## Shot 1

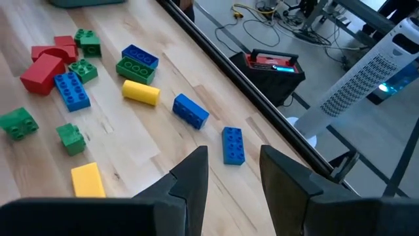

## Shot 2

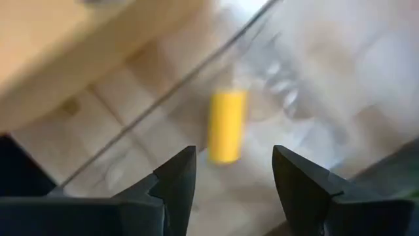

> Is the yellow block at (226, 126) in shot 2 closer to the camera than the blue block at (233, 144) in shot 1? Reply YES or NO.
YES.
